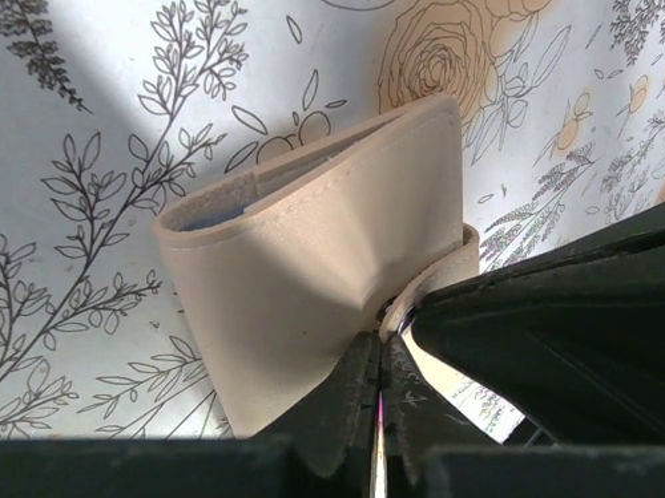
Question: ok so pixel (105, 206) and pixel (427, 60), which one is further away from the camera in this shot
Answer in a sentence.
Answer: Pixel (427, 60) is the more distant one.

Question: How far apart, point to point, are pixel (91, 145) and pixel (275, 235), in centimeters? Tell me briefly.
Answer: approx 3.4 cm

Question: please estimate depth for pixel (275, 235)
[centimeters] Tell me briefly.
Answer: 10.7 cm.

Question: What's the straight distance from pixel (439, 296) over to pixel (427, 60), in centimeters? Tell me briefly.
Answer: Best guess: 5.7 cm.

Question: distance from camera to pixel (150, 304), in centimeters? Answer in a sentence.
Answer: I'd say 12.0 cm.

